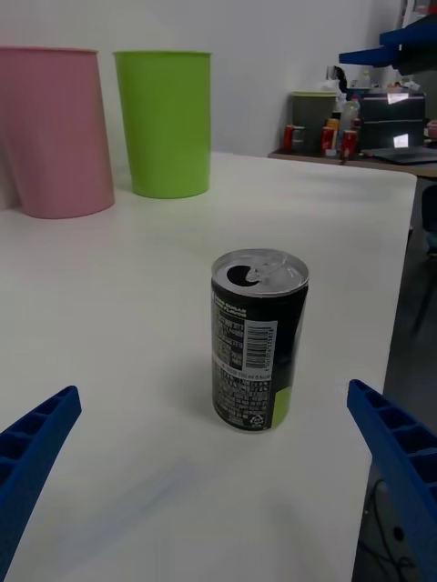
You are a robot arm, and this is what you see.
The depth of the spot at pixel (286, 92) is 1.541 m.
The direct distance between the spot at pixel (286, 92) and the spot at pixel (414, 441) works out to 1.709 m.
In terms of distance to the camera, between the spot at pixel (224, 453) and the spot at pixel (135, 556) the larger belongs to the spot at pixel (224, 453).
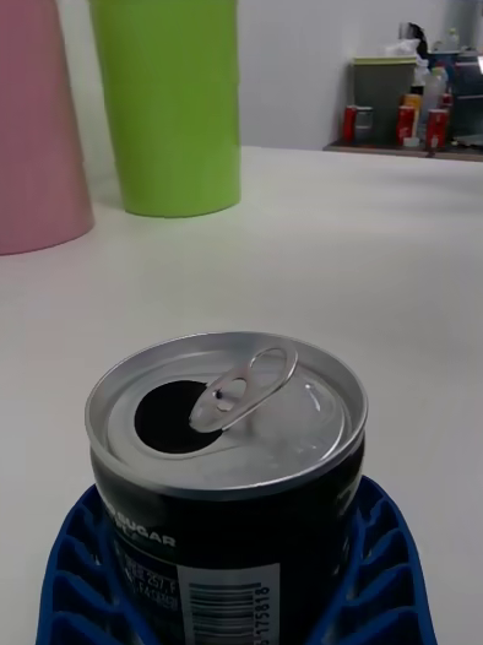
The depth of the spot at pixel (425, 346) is 0.306 m.
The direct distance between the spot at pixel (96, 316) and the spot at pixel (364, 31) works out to 1.617 m.
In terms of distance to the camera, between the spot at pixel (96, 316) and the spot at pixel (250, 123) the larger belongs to the spot at pixel (250, 123).
